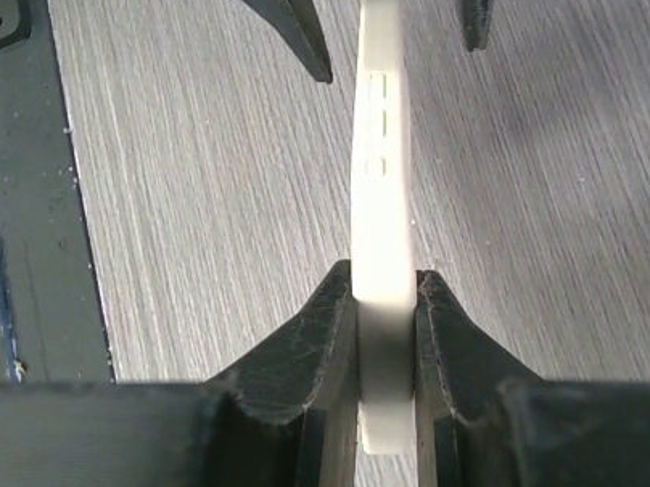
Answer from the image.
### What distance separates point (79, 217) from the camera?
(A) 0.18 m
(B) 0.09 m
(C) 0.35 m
C

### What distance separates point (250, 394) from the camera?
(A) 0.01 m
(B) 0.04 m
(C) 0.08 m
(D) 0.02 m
C

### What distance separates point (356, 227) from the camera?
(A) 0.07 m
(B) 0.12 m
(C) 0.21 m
B

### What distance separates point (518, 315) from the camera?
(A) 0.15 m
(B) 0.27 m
B

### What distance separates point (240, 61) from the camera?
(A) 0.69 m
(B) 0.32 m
B

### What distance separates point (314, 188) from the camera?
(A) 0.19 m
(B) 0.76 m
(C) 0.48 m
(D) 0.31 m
D

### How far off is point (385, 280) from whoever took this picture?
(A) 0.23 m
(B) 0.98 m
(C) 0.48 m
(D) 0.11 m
D

